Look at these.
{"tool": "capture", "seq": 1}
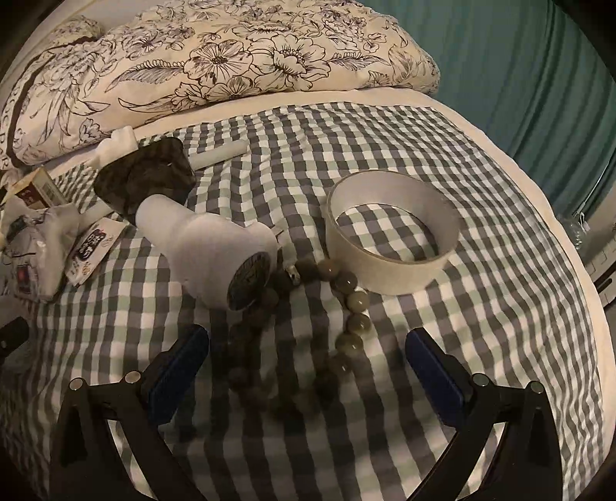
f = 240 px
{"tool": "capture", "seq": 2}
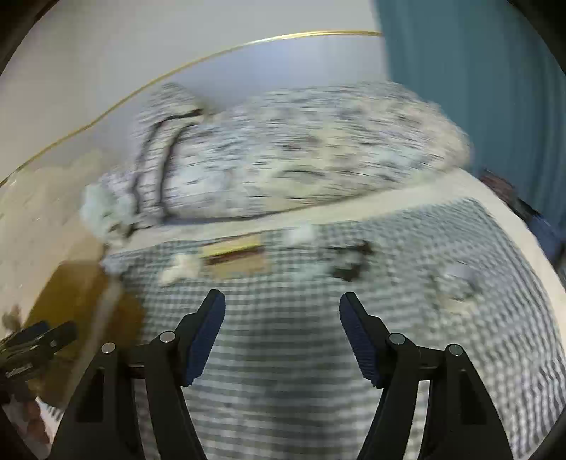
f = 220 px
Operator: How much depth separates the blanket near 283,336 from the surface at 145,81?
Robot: 61.8 centimeters
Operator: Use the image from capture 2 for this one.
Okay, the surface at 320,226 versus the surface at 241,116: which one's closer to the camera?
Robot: the surface at 320,226
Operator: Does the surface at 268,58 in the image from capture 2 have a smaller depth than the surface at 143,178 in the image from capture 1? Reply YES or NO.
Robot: NO
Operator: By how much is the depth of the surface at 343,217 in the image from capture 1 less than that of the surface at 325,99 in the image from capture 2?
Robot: 45.4 centimeters
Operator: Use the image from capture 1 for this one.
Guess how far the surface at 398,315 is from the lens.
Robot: 12.3 centimeters
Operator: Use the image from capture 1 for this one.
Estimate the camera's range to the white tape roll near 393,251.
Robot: 14.7 centimeters
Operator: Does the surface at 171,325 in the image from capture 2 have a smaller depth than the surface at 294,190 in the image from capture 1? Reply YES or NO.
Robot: NO
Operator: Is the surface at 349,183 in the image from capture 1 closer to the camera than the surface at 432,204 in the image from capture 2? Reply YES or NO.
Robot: YES
